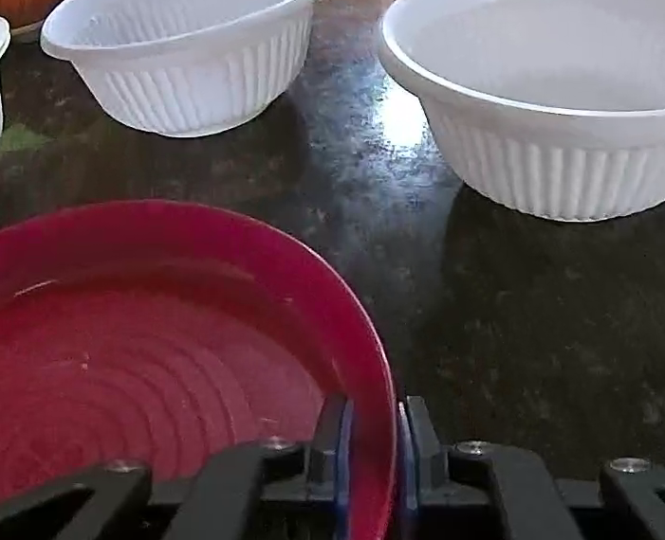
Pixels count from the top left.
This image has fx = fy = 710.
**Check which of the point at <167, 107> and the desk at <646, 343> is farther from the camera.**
point at <167, 107>

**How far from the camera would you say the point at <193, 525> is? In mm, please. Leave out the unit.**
75

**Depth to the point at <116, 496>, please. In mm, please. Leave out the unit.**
80

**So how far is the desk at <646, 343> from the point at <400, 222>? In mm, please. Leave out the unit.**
92

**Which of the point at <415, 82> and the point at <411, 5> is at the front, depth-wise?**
point at <415, 82>

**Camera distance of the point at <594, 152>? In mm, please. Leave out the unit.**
175

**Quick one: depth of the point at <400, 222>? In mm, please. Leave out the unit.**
237

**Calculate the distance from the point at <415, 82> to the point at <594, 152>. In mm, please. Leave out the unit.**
53

